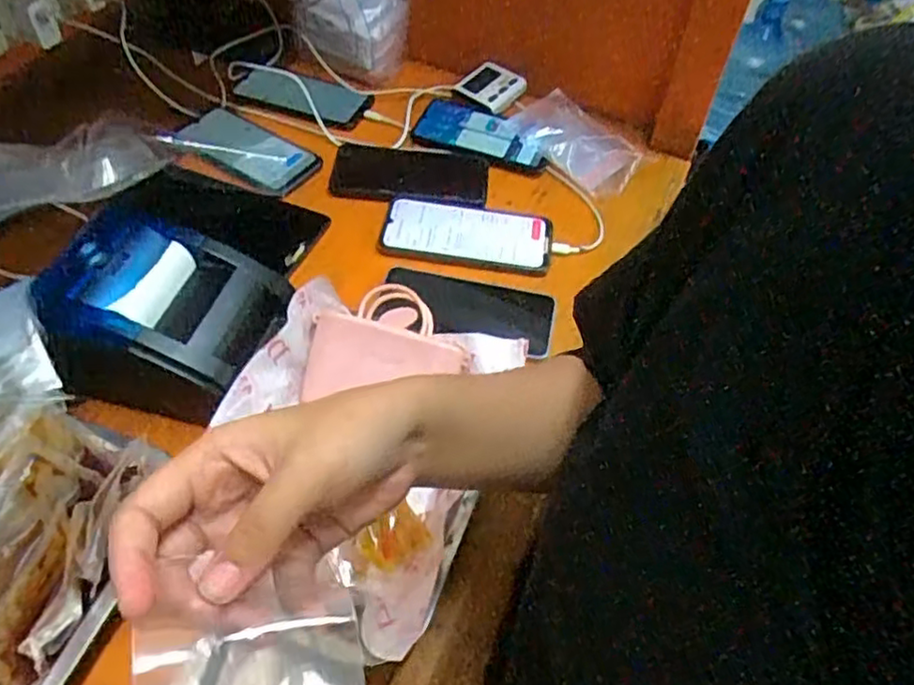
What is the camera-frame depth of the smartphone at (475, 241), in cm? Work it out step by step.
Edges: (383, 223), (551, 248)
True span across the line of sight ~ 17.3 cm
Span in pixels = sqrt((551 - 383)**2 + (248 - 223)**2) = 170 px
Focal length ~ 680 px
Distance = focal length * true span / span in pixels = 680 * 17.3 / 170 = 69.2 cm
